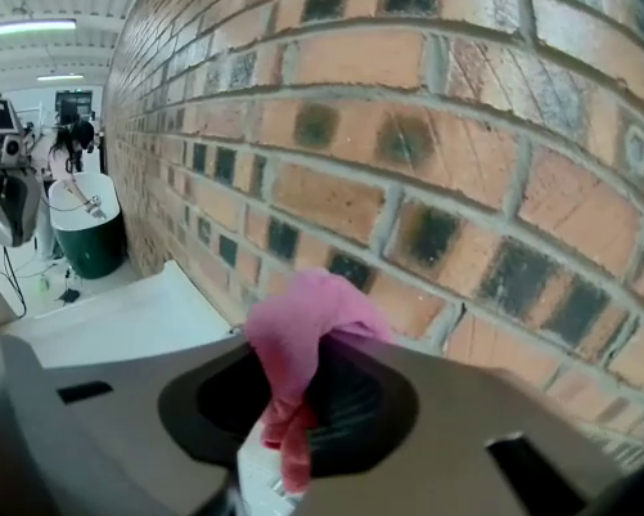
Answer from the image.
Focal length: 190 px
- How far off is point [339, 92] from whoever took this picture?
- About 120 mm.
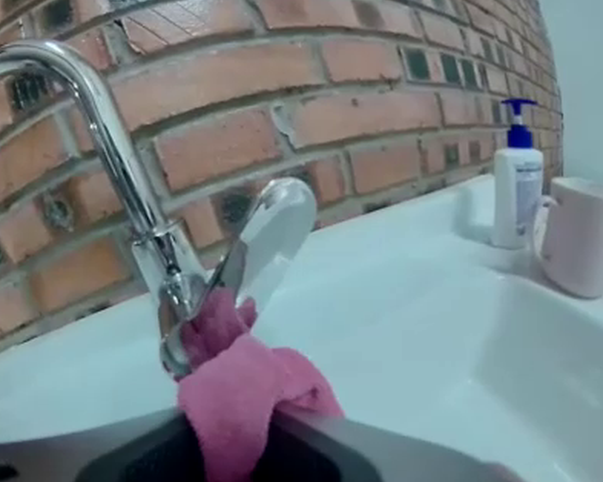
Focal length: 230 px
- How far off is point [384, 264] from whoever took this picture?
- About 240 mm.
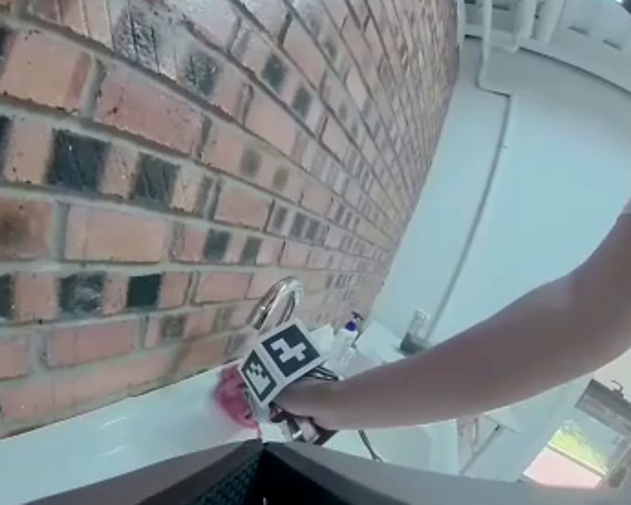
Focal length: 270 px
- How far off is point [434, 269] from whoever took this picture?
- About 1654 mm.
